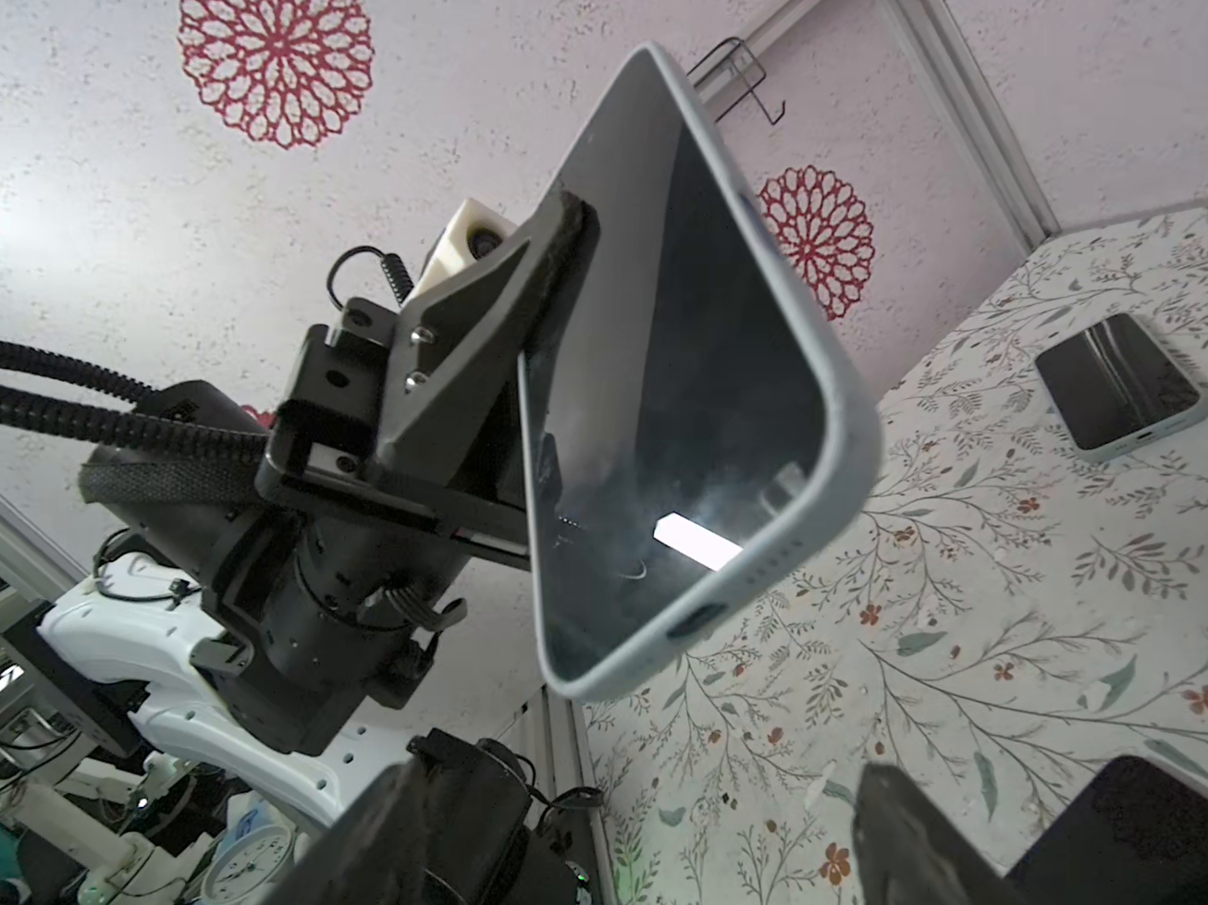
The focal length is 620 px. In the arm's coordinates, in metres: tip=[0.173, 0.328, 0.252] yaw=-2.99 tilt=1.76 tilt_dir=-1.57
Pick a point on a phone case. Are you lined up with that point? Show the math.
Phone case: at (844, 446)
Going straight down, the gripper lands: below the image
Offset right in the image ≈ 0.053 m
Offset up in the image ≈ -0.007 m, ignoring height (the point only appears above the landing spot because of the viewpoint)
Image right, in the arm's axes = (cos(yaw), sin(yaw)) = (cos(-2.99), sin(-2.99)) = (-0.989, -0.151)
Image up, in the arm's axes = (-sin(yaw), cos(yaw)) = (0.151, -0.989)
Move = offset right · image right + offset up · image up = 0.053 · (-0.989, -0.151) + (-0.007) · (0.151, -0.989) = (-0.053, -0.001) m
Goal = tip + move = (0.173, 0.328) + (-0.053, -0.001) = (0.120, 0.327) m
Length of the move = √((-0.053)² + (-0.001)²) = 0.053 m
Lined up (within 0.02 m)? 0.053 ≥ 0.02, so no
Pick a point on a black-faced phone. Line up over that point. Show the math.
Black-faced phone: at (1157, 869)
Going straight down, the gripper lands: below the image
Offset right in the image ≈ 0.071 m
Offset up in the image ≈ 0.113 m
Image right, in the arm's axes = (cos(yaw), sin(yaw)) = (cos(-2.99), sin(-2.99)) = (-0.989, -0.151)
Image up, in the arm's axes = (-sin(yaw), cos(yaw)) = (0.151, -0.989)
Move = offset right · image right + offset up · image up = 0.071 · (-0.989, -0.151) + 0.113 · (0.151, -0.989) = (-0.053, -0.122) m
Goal = tip + move = (0.173, 0.328) + (-0.053, -0.122) = (0.120, 0.206) m
Length of the move = √((-0.053)² + (-0.122)²) = 0.133 m
Lined up before the move (within 0.02 m)? 0.133 ≥ 0.02, so no
